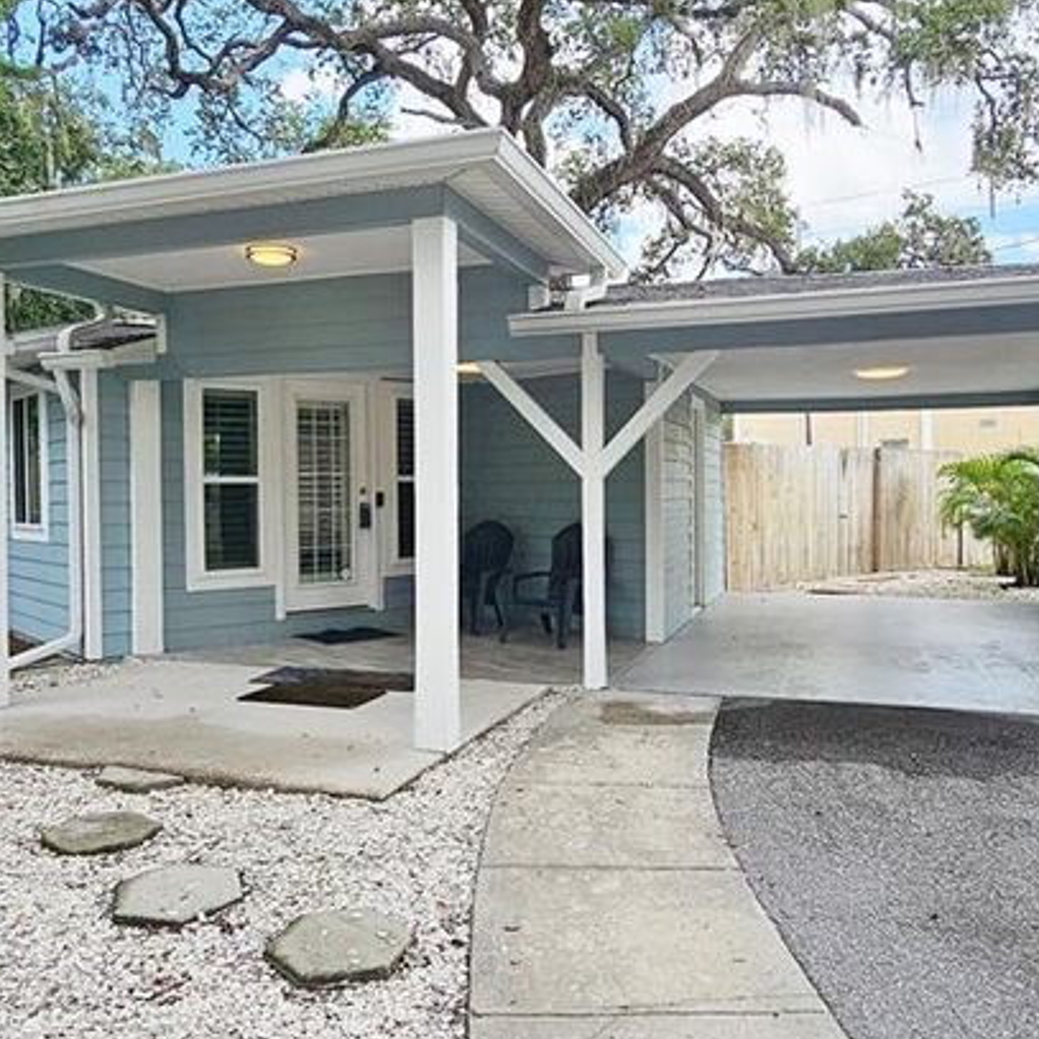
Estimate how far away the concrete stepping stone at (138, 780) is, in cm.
425.6
